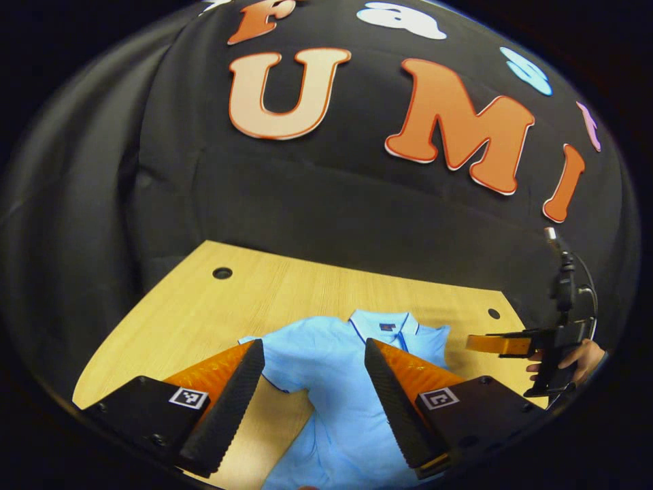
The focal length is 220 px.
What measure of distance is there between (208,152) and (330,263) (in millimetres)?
540

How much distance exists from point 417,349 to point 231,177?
0.680m

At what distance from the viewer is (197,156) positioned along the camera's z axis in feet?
1.725

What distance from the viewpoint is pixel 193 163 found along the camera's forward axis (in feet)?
1.770

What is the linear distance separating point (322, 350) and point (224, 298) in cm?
25.4

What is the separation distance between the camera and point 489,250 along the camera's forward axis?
54.4 centimetres

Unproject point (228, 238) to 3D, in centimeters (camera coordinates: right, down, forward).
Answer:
(-33.3, -2.6, 68.6)

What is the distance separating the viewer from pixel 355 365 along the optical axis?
0.343 m

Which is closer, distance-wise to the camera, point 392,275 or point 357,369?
point 357,369

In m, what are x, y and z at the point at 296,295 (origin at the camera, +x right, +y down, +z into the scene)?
(-0.071, 0.139, 0.514)

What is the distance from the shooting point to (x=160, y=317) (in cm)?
33.4

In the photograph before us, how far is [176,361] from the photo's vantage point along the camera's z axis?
26.0 cm

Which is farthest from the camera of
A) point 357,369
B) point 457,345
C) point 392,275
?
point 392,275

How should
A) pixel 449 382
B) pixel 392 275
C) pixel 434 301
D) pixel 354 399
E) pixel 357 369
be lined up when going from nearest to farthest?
pixel 449 382, pixel 354 399, pixel 357 369, pixel 434 301, pixel 392 275

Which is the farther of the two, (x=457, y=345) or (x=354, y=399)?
(x=457, y=345)

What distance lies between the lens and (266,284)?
531mm

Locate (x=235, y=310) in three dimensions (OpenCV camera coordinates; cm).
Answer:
(-19.6, 16.0, 41.9)

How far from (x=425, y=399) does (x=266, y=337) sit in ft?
1.211

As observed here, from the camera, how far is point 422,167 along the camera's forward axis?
0.451m

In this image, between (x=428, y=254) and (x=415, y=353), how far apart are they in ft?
1.107

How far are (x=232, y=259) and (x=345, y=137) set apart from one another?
1.595 feet

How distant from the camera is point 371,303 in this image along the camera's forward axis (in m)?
0.529

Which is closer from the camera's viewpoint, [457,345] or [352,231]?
[457,345]
